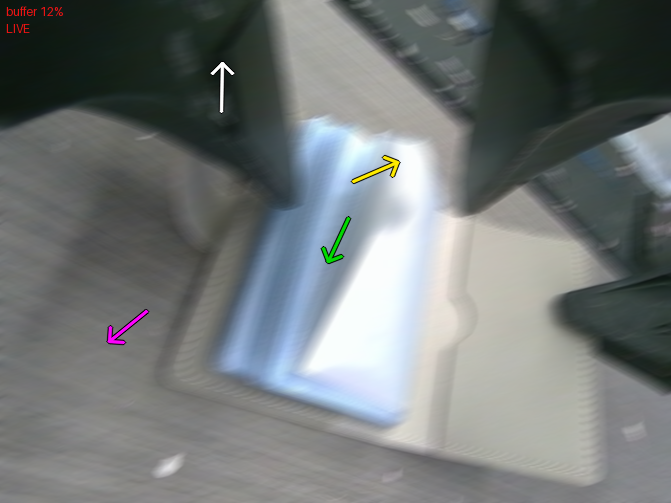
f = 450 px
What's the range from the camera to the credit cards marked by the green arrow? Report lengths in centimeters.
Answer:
14.7
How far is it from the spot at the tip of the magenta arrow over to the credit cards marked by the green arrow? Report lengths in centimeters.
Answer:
6.5
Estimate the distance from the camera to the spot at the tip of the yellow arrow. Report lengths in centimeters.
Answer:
16.2
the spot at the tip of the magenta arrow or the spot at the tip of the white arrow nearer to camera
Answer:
spot at the tip of the white arrow
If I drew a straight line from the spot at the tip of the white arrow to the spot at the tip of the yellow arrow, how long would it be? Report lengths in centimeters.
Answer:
9.5
